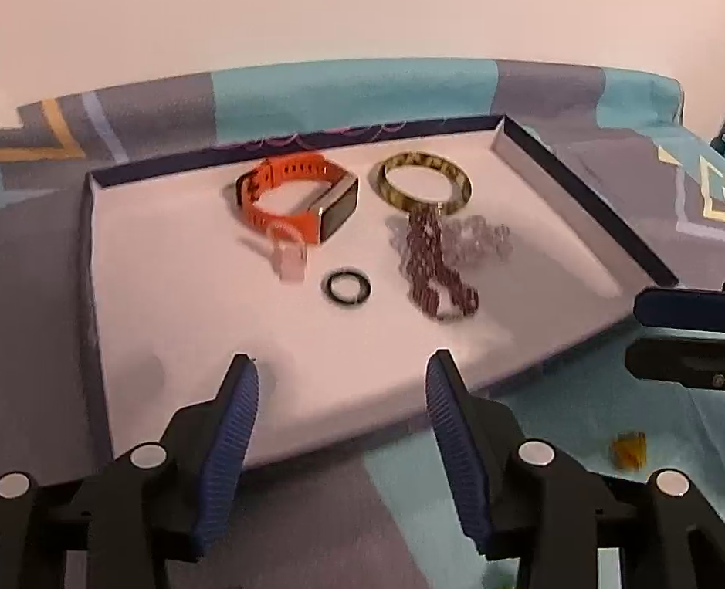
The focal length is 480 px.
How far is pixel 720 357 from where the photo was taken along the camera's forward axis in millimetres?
135

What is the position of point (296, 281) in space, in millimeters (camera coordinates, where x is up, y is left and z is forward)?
(6, 33, 234)

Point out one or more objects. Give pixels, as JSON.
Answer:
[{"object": "pale bead bracelet", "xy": [481, 240]}, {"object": "orange watch", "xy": [296, 201]}, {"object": "black ring", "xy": [346, 288]}, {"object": "shallow tray", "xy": [101, 286]}, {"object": "gold-and-dark bangle", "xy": [423, 182]}, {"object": "dark bead bracelet", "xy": [435, 271]}]

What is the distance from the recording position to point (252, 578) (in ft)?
0.474

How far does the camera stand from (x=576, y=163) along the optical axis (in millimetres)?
359

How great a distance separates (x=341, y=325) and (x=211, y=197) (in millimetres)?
115

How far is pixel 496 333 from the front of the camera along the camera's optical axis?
23.2cm

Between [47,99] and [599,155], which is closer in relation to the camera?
[47,99]

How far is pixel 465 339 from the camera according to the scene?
22.8 centimetres

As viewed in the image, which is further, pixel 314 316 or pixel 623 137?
pixel 623 137

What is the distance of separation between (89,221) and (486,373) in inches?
8.35

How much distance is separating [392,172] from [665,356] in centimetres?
21.2

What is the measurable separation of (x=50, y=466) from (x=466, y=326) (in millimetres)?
202

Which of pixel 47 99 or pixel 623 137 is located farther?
pixel 623 137

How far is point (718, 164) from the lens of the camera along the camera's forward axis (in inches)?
16.74

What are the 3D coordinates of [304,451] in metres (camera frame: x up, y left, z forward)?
(-0.052, 0.019, 0.151)

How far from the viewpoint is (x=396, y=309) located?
0.768 ft

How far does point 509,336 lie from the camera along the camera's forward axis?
0.232 m
